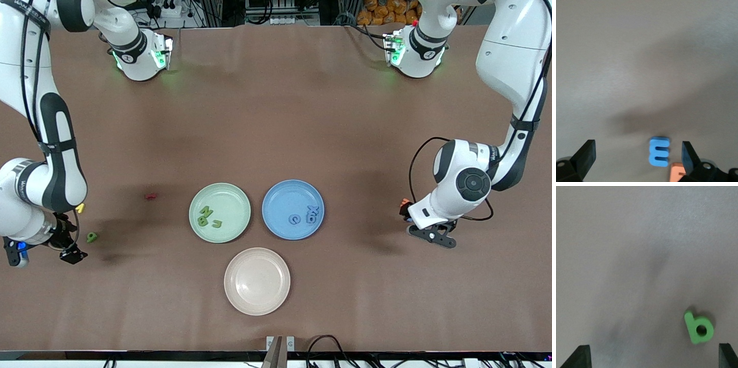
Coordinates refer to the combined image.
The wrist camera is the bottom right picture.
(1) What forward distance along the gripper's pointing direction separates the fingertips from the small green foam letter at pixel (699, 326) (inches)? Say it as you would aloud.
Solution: Two inches
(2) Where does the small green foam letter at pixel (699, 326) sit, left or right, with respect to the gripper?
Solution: Right
